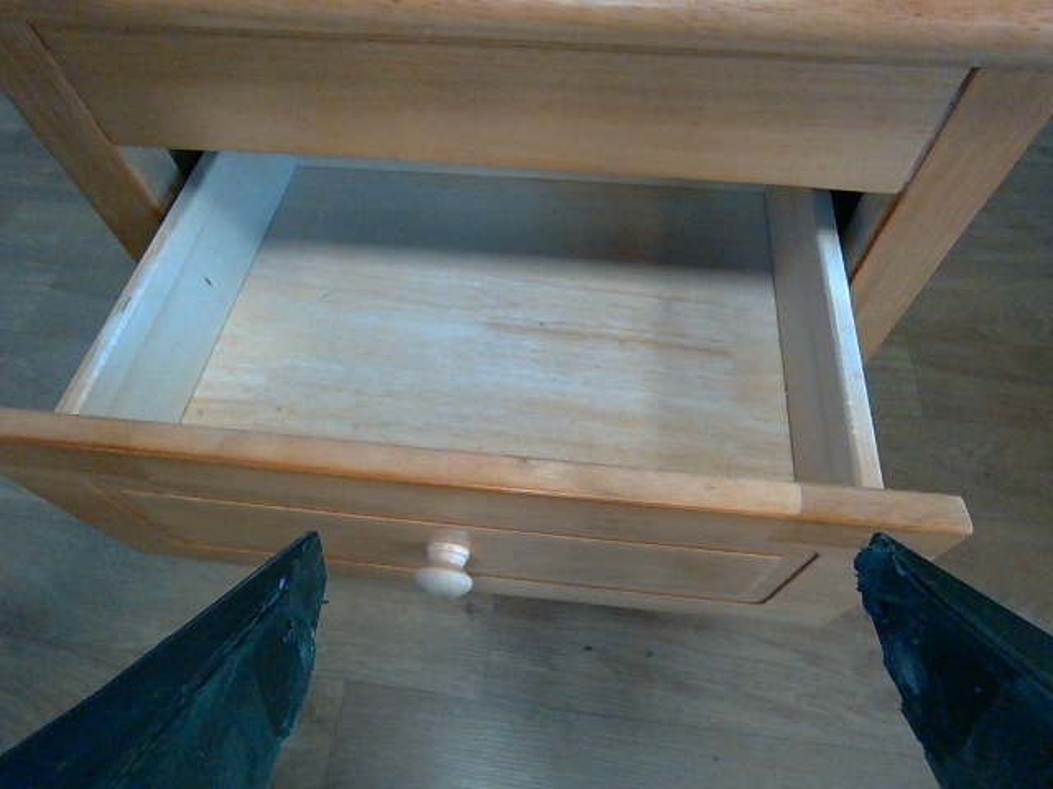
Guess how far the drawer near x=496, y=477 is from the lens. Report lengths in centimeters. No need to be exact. 22 cm.
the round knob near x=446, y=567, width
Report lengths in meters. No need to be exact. 0.02 m.
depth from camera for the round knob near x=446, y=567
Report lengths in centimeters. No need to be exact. 26 cm.
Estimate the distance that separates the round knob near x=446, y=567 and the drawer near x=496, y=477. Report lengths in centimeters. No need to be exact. 7 cm.
